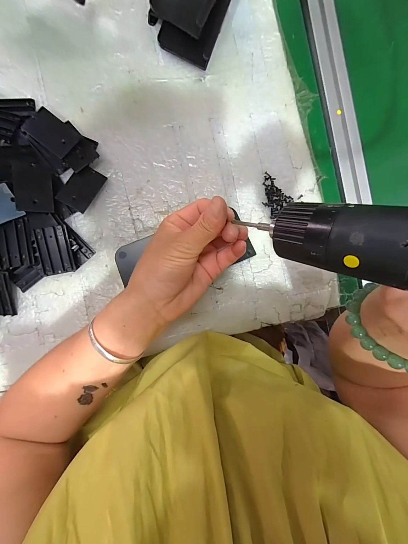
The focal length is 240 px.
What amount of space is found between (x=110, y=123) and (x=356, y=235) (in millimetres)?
326

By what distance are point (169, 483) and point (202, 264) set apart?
0.16 meters

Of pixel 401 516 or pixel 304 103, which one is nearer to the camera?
pixel 401 516

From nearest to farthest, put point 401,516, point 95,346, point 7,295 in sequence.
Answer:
1. point 401,516
2. point 95,346
3. point 7,295

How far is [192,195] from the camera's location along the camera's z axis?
0.31 m

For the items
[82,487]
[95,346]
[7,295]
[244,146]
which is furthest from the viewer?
[244,146]

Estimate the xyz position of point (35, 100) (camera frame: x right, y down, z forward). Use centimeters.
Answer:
(-20.8, -21.1, 29.1)

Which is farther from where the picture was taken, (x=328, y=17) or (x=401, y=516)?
(x=328, y=17)

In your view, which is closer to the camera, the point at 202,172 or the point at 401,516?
the point at 401,516

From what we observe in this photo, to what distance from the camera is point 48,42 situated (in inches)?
11.68

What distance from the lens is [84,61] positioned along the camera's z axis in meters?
0.30

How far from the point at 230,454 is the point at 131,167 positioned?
12.44 inches

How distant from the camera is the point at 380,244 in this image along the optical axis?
0.10 metres

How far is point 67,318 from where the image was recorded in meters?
0.29

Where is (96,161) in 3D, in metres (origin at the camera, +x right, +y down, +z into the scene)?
(-0.134, -0.138, 0.294)

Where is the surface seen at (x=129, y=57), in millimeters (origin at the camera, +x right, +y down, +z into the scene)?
(-97, -279, 306)

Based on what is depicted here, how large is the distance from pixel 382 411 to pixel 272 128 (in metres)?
0.35

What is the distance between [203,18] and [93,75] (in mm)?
149

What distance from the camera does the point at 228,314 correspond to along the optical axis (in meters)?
0.31

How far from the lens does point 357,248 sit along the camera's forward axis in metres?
0.10

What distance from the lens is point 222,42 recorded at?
32.0 cm

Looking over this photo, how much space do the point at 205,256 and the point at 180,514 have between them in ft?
0.57

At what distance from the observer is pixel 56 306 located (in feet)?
0.96
